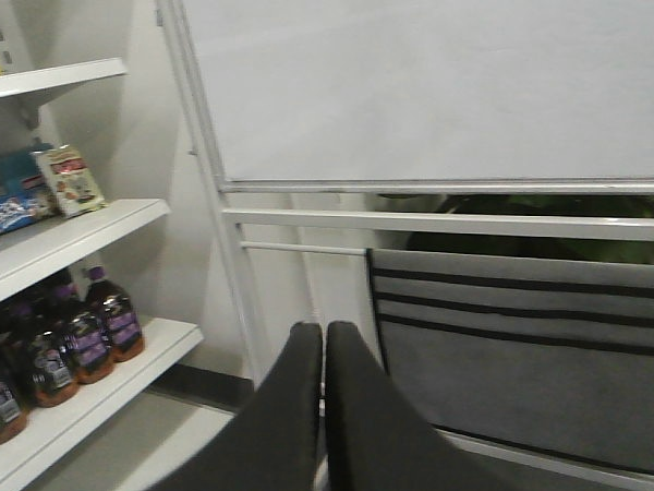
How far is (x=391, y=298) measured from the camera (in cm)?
74.2

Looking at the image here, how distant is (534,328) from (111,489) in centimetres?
89.4

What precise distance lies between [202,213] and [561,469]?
873 millimetres

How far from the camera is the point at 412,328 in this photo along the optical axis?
2.452 feet

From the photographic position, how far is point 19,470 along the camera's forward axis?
879mm

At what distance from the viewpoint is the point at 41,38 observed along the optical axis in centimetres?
120.8

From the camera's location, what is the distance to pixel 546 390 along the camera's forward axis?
0.687 meters

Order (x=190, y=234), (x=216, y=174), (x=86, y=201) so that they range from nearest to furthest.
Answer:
(x=216, y=174)
(x=86, y=201)
(x=190, y=234)

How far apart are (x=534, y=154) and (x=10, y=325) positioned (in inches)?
37.01

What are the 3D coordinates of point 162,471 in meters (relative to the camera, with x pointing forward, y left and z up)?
(1.134, 0.336, -0.465)

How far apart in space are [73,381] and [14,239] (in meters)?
0.293

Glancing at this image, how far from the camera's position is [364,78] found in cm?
66.3

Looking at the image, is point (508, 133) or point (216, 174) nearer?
point (508, 133)

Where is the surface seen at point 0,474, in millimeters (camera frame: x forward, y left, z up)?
(874, 519, -363)

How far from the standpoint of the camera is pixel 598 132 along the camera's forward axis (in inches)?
21.44

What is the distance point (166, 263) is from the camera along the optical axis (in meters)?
1.366

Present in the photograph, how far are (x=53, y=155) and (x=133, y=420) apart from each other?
0.637 meters

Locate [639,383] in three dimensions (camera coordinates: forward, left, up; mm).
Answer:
(629, -356, -157)

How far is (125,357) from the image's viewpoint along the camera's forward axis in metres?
1.122

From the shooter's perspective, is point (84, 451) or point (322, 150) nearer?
point (322, 150)

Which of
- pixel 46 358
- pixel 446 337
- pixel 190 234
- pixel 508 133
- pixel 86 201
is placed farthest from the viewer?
pixel 190 234

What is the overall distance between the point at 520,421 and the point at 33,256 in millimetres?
815
